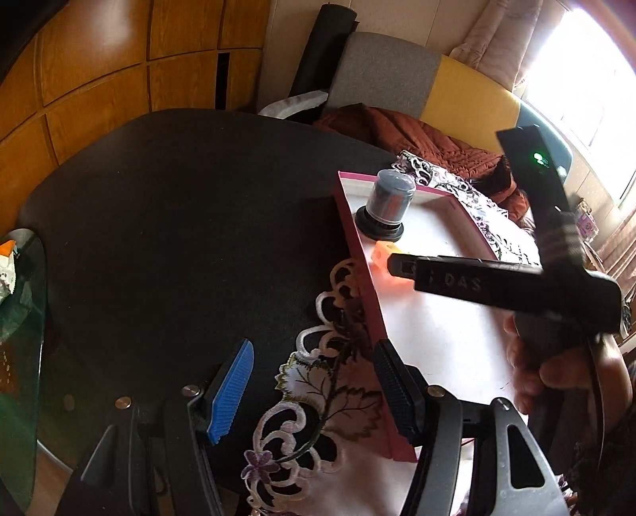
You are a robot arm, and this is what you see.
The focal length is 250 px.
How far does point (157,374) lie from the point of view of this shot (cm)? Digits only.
13.9
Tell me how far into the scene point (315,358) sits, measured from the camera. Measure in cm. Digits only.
16.9
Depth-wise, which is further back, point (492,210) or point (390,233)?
point (492,210)
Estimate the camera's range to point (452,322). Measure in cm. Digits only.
20.5
